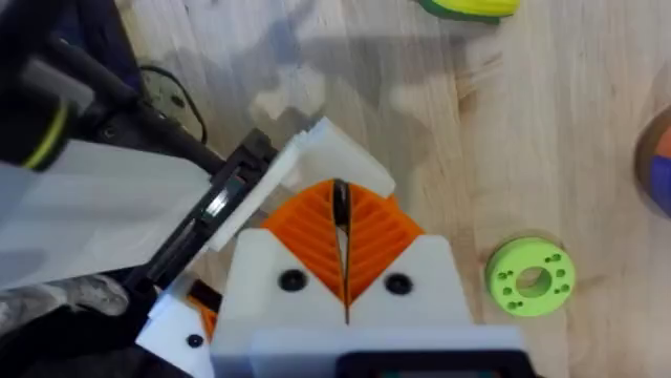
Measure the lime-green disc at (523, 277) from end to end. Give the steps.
Actual size: about 9.1 cm
Endpoints: (485, 277), (575, 277)
Size in pixels = 575 - 485 = 90 px
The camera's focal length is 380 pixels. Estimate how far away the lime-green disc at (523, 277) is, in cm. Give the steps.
Depth = focal length * actual size / size in pixels = 380 * 9.1 / 90 = 38.4 cm
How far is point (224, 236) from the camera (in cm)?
19.5
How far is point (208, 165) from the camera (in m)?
0.205
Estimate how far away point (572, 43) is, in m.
0.351
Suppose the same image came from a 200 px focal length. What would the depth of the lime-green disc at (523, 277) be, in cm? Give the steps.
Depth = focal length * actual size / size in pixels = 200 * 9.1 / 90 = 20.2 cm
